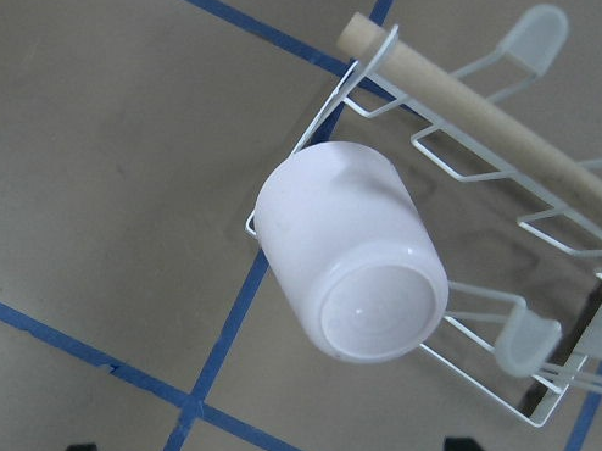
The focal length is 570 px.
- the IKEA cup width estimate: 6.2 centimetres
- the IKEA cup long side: 10.0 centimetres
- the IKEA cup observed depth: 21.2 centimetres
